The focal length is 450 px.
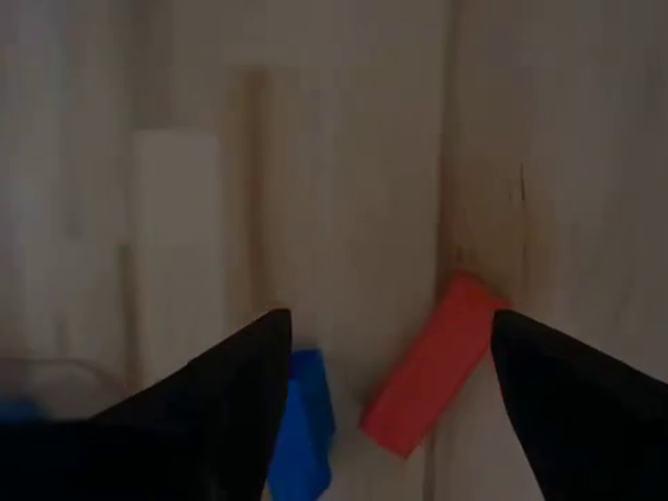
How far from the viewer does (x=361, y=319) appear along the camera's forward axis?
0.192 m

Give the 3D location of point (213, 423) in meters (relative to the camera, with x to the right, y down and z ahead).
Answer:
(-0.016, 0.023, 0.062)

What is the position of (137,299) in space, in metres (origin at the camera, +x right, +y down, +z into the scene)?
(-0.093, 0.024, 0.218)

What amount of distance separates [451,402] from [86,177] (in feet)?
0.634

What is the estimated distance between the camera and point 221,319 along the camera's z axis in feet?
0.684

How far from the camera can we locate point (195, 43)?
0.628 feet

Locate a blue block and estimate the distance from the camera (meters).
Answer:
(304, 426), 0.171 meters

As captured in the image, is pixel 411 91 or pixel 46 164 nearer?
pixel 411 91

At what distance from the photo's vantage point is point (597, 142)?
0.159m

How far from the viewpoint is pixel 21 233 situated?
0.229 meters

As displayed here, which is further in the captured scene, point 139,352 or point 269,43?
point 139,352

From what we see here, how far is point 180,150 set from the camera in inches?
7.90

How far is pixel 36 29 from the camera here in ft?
0.686

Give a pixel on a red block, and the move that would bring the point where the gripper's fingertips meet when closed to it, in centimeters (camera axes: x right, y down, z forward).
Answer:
(436,365), offset (2.3, 2.4, 6.2)

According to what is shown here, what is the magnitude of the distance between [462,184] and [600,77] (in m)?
0.060

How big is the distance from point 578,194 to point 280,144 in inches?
4.66

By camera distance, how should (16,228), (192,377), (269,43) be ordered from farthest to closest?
(16,228) → (269,43) → (192,377)

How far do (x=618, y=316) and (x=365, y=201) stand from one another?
10.8cm

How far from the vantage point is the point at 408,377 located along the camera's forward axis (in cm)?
17.4
